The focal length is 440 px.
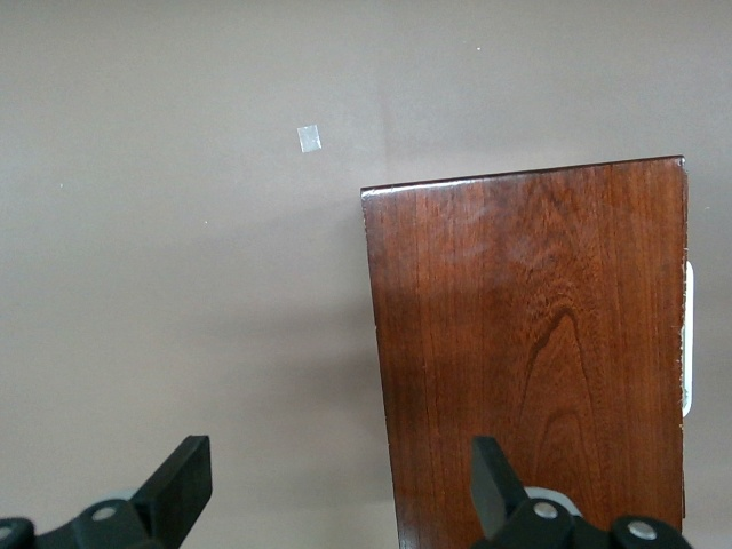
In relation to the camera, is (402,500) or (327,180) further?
(327,180)

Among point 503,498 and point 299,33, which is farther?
point 299,33

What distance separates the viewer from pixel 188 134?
0.54m

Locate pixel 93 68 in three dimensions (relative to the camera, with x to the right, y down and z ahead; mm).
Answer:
(-328, -251, 522)

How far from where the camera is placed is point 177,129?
0.53 meters

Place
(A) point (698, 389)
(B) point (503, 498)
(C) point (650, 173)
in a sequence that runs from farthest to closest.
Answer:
(A) point (698, 389) → (C) point (650, 173) → (B) point (503, 498)

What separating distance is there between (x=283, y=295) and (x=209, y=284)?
94 millimetres

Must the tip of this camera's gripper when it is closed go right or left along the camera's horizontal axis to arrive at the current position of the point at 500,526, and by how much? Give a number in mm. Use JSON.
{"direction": "right", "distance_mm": 44}

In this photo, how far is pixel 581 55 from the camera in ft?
1.73

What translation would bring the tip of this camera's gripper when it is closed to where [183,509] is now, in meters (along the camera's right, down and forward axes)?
(-0.044, 0.005, -0.035)

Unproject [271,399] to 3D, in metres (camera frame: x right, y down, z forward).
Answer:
(-0.130, 0.160, 0.589)

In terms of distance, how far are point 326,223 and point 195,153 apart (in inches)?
7.12

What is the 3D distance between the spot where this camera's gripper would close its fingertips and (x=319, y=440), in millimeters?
466

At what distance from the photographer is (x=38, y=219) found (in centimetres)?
54.9

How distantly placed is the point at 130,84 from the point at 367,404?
19.48 inches

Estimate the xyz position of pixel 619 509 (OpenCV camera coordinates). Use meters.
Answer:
(0.223, 0.206, 0.393)

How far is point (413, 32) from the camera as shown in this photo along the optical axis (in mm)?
521

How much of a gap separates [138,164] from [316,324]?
29.4 centimetres

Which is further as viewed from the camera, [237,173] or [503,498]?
[237,173]

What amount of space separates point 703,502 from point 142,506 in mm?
782

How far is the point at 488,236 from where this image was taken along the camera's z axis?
35.1cm

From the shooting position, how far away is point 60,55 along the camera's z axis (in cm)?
51.9

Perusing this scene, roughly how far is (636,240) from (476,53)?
307mm

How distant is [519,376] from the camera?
0.37 metres

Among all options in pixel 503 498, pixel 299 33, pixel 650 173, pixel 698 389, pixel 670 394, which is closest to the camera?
pixel 503 498

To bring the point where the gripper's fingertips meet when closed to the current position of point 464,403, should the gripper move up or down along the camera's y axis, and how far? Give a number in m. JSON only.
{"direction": "down", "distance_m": 0.042}

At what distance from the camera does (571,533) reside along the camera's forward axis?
98 millimetres
